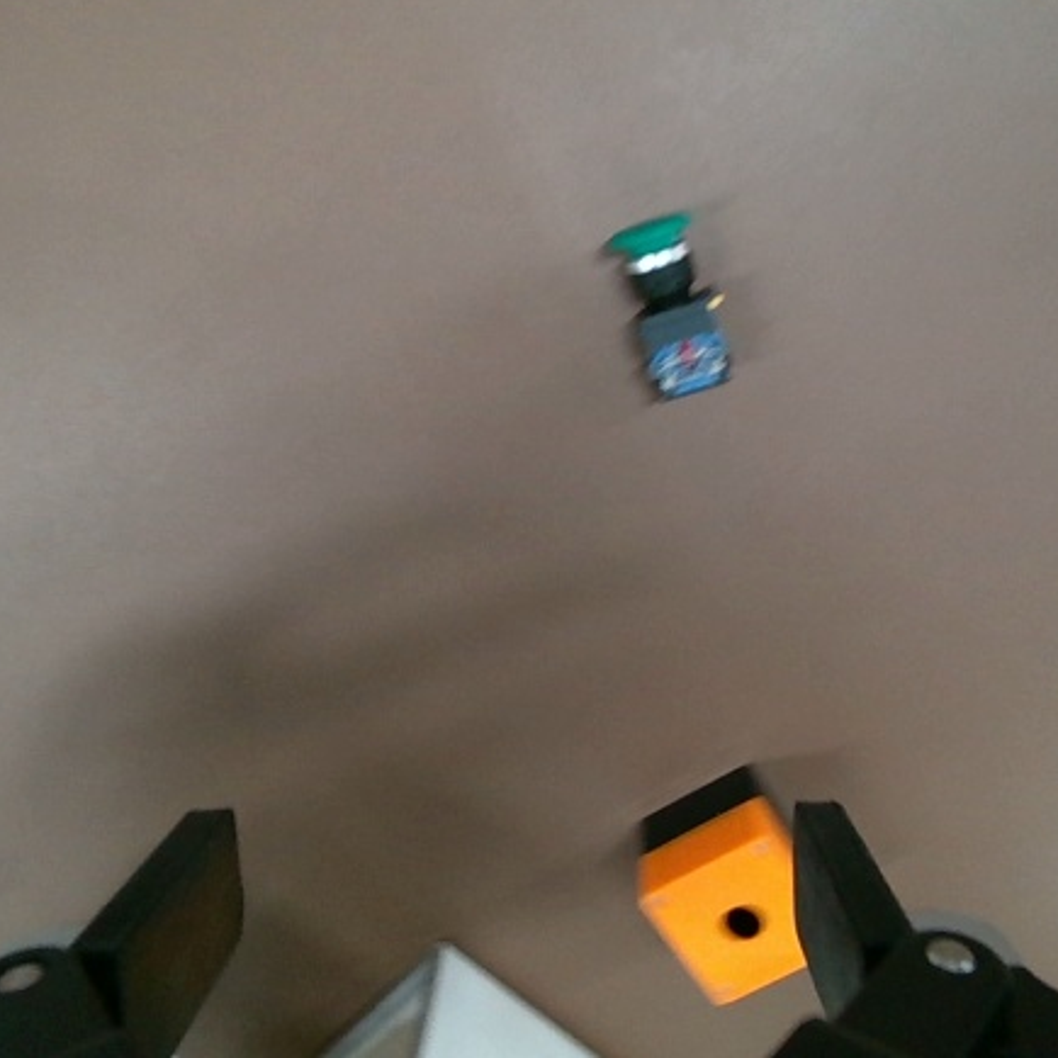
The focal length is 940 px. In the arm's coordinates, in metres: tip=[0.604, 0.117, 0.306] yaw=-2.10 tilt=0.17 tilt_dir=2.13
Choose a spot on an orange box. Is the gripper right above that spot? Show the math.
Orange box: at (716, 864)
Where the gripper would land: (602, 429)
Error right in the picture ≈ 0.058 m
Error up in the picture ≈ -0.205 m
Picture right, in the arm's axes = (cos(yaw), sin(yaw)) = (cos(-2.10), sin(-2.10)) = (-0.505, -0.863)
Picture up, in the arm's axes = (-sin(yaw), cos(yaw)) = (0.863, -0.505)
Move = error right × picture right + error up × picture up = 0.058 × (-0.505, -0.863) + (-0.205) × (0.863, -0.505) = (-0.206, 0.053) m
Target = tip + move = (0.604, 0.117) + (-0.206, 0.053) = (0.398, 0.170) m
Distance to move = √((-0.206)² + 0.053²) = 0.213 m
Lined up (within 0.02 m)? 0.213 ≥ 0.02, so no
